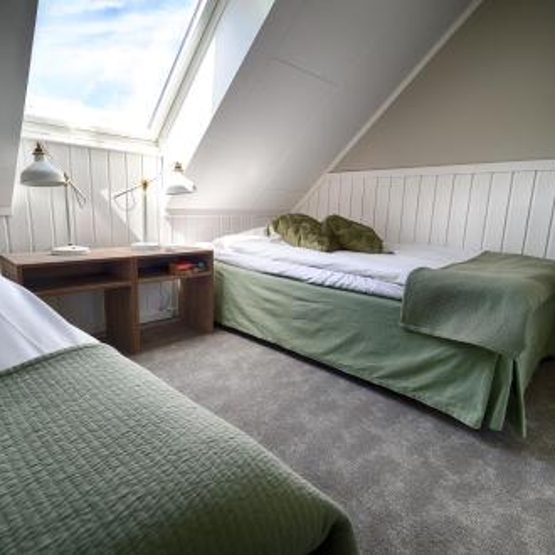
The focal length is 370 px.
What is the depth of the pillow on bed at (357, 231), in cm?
242.0
